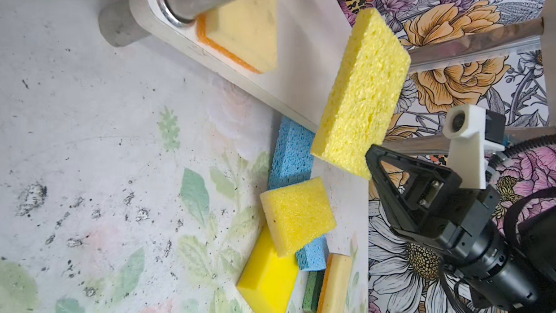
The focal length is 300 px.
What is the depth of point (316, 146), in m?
0.244
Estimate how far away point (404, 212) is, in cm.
27.8
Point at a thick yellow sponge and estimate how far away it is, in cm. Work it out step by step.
Position in the image: (374, 65)
Edge pixels: (339, 167), (388, 27)
Size in the image = √((388 − 339)² + (167 − 27)²) = 148 px
Actual size ≈ 12.0 cm
Depth = focal length × actual size ÷ size in the image = 300 × 12.0 ÷ 148 = 24.3 cm
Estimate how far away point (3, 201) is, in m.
0.159
